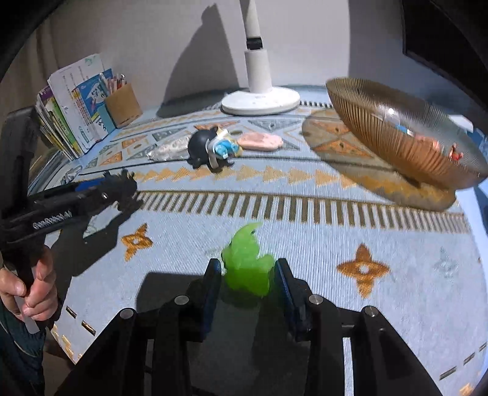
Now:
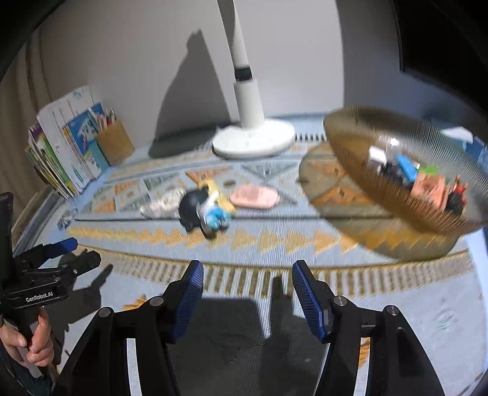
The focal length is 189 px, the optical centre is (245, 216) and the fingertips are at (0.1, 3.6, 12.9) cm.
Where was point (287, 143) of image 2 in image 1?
[292, 105]
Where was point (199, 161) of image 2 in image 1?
[208, 118]
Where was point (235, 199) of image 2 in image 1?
[242, 141]
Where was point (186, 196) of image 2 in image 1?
[196, 134]
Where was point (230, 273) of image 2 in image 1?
[234, 198]
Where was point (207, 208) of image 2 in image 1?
[216, 141]
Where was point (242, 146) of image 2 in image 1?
[250, 104]
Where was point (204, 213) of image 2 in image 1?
[213, 144]
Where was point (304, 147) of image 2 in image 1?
[308, 110]
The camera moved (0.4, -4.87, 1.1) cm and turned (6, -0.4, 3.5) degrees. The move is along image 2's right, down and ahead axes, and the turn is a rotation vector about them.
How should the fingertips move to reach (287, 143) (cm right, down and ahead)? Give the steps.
In image 1: (292, 105)
Lens distortion: too large to triangulate
Depth by eye ≈ 28.9 cm
Right of the camera ≈ 6.8 cm
Down from the camera ≈ -11.9 cm
From the fingertips = (right, down, depth) - fingertips = (6.8, -11.9, 28.9) - (0.1, 3.6, 12.9) = (6.7, -15.5, 16.0) cm
Would the fingertips close on that exact spot? no
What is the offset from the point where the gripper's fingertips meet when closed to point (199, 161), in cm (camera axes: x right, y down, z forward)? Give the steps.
In image 1: (208, 118)
Lens distortion: too large to triangulate
Depth by eye ≈ 32.4 cm
Right of the camera ≈ -8.3 cm
Down from the camera ≈ -9.8 cm
From the fingertips = (right, down, depth) - fingertips = (-8.3, -9.8, 32.4) - (0.1, 3.6, 12.9) = (-8.4, -13.4, 19.5) cm
Would the fingertips close on that exact spot? no
